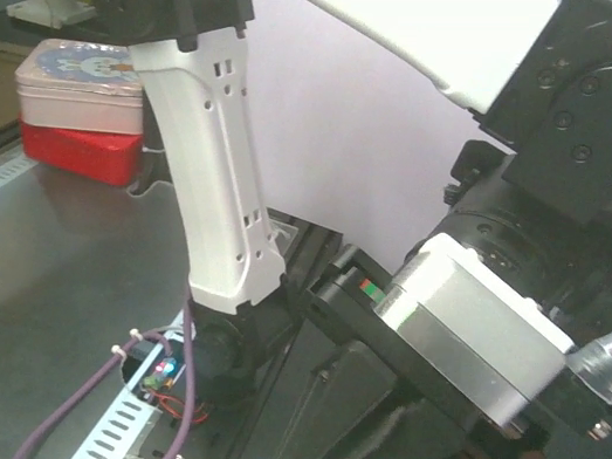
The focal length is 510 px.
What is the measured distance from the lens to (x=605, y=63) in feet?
0.563

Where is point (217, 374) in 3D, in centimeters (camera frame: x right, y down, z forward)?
(-7.3, 11.8, 40.5)

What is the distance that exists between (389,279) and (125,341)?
406mm

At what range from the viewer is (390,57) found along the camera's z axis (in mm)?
591

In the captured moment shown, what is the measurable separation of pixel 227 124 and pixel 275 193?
1.373 feet

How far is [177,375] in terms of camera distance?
490mm

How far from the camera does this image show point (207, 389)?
0.443 meters

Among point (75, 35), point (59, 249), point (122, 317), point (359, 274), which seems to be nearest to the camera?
point (359, 274)

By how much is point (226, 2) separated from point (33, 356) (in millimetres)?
383

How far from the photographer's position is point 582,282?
0.201 meters

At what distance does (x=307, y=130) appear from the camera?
26.51 inches

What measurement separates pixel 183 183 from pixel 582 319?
0.802ft

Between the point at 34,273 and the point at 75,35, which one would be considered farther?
the point at 75,35

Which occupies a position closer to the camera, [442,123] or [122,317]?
[122,317]

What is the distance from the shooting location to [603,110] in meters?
0.174

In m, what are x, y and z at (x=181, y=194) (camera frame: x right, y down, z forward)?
(-0.087, -0.024, 0.350)

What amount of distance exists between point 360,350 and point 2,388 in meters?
0.414

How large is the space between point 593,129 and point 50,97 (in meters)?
0.679

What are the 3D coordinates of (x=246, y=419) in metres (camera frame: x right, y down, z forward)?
(-0.057, 0.179, 0.470)

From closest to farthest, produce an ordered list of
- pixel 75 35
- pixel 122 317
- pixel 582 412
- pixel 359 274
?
pixel 582 412, pixel 359 274, pixel 122 317, pixel 75 35

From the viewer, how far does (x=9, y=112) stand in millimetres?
2322

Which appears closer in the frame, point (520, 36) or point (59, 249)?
point (520, 36)

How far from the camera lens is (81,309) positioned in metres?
0.531
